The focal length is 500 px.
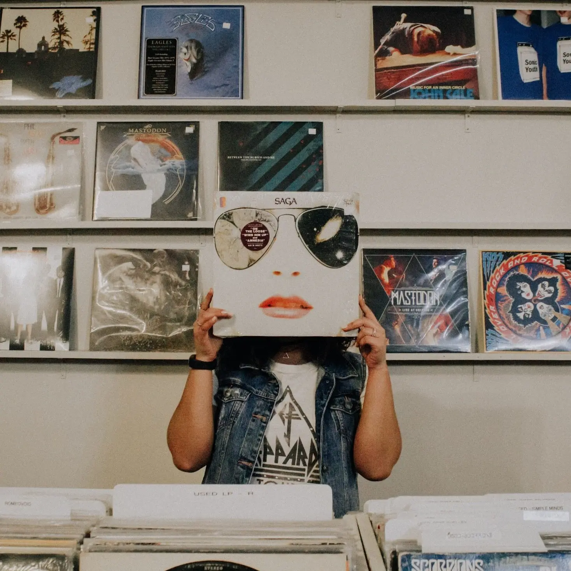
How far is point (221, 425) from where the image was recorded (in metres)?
1.16

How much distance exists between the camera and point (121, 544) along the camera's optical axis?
510 millimetres

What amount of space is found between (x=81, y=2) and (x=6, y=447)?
1.68 m

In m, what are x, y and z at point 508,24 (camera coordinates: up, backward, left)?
(0.98, -1.86, -0.84)

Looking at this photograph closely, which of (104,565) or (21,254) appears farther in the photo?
(21,254)

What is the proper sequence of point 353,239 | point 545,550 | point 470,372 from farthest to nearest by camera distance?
point 470,372 > point 353,239 > point 545,550

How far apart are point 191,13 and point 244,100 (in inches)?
17.3

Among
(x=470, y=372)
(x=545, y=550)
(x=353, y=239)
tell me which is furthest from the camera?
(x=470, y=372)

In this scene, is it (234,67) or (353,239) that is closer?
(353,239)

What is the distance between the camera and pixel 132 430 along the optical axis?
1.77 meters

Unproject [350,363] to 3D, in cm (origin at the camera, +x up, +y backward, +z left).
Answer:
(-19, -123, -16)

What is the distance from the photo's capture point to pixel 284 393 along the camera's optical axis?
1158mm

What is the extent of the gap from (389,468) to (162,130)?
1.40 m

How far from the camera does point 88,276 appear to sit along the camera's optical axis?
5.97 feet

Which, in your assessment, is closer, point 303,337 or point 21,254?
point 303,337

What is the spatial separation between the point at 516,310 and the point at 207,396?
1.19m

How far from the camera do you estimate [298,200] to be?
1069mm

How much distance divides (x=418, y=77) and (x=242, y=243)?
117 centimetres

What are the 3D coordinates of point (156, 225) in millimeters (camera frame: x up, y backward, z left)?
(212, -1739, 454)

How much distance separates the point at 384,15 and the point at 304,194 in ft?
3.87

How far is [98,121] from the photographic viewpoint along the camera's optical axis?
6.05 feet

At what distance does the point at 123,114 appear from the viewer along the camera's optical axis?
186cm

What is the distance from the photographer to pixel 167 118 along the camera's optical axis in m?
1.85
